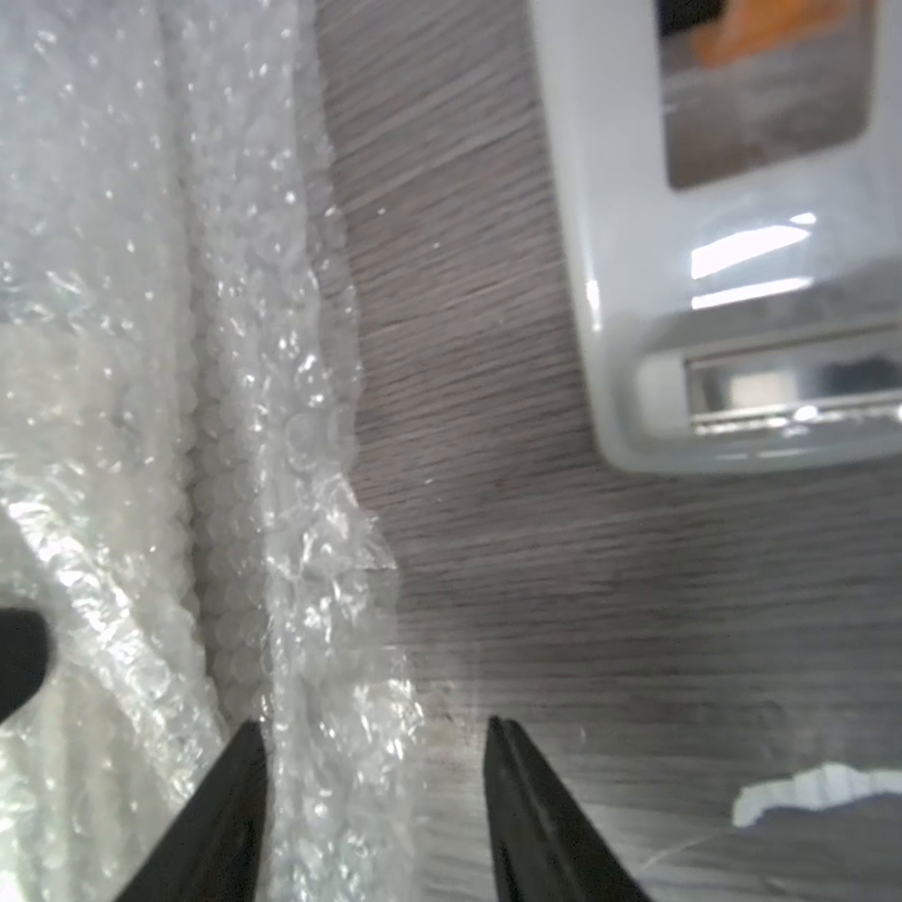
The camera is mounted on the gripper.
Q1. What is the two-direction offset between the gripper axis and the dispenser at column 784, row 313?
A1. 5.4 centimeters to the right, then 7.3 centimeters up

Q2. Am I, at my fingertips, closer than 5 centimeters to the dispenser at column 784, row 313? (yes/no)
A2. no

